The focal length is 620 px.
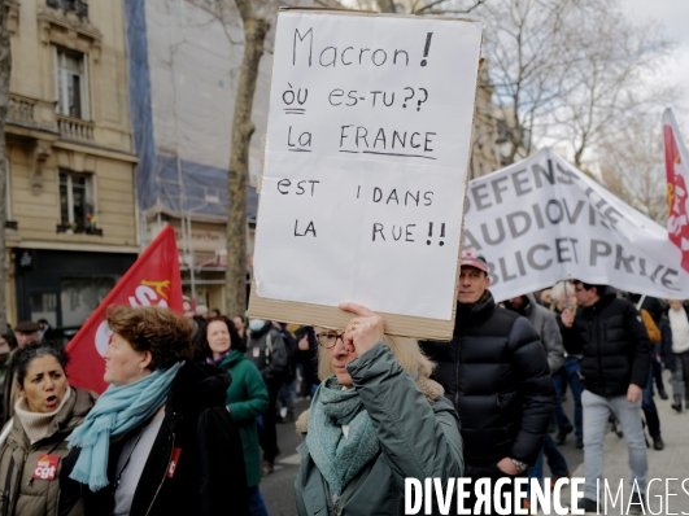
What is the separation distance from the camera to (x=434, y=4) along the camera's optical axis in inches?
531

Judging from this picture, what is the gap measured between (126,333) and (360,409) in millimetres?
1318

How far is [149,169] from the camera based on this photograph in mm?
19600

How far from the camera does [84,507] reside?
255 cm

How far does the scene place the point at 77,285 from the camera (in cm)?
1773

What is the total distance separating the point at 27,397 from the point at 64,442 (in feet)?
1.10

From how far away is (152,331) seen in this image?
2662mm

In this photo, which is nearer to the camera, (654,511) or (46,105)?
(654,511)

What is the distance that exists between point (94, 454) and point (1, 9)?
7.91 m

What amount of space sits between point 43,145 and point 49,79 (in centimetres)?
205

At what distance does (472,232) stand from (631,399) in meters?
1.77

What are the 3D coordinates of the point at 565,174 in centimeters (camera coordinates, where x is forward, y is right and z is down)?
(428, 153, -58)

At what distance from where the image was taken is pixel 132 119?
65.0 feet

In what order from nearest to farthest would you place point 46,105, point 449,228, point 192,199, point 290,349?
point 449,228 → point 290,349 → point 46,105 → point 192,199

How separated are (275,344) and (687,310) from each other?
19.8 ft

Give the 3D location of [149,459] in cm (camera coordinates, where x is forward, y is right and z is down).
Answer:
(242, -76, 79)

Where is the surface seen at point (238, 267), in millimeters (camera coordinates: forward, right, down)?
(11999, -2058, 189)

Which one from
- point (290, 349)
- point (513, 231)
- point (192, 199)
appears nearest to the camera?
point (513, 231)

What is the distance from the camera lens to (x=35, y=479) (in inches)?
102

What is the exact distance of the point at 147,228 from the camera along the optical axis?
1990cm

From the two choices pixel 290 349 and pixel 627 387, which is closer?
pixel 627 387

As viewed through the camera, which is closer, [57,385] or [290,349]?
[57,385]

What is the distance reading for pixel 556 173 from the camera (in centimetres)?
430
